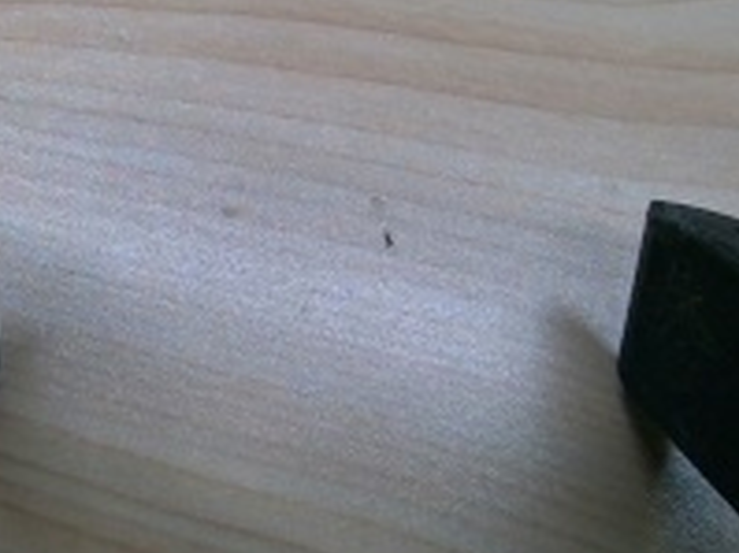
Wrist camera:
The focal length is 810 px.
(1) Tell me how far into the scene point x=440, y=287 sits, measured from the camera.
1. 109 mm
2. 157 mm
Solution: 1.
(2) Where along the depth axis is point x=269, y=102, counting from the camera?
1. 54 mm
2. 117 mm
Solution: 2.
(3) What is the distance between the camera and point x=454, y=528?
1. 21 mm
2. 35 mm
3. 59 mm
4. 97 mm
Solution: 4.
